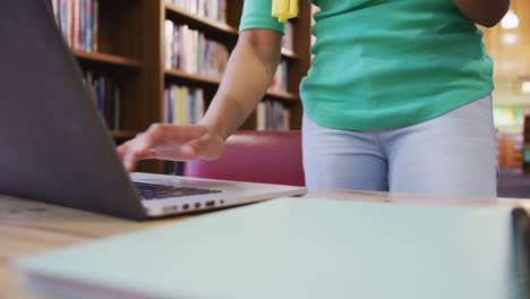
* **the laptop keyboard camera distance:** 1.13 metres
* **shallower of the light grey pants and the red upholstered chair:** the light grey pants
